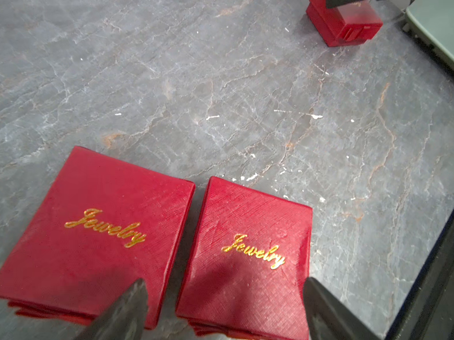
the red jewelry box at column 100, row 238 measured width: 8.3 cm
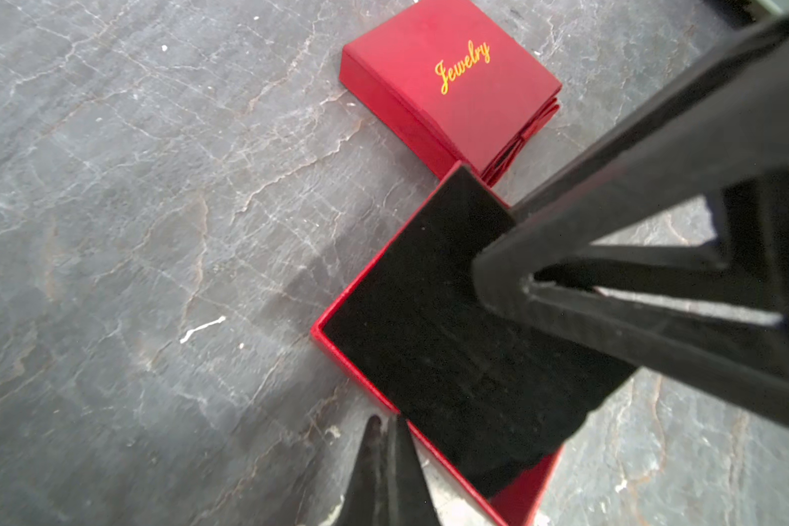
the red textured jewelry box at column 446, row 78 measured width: 8.8 cm
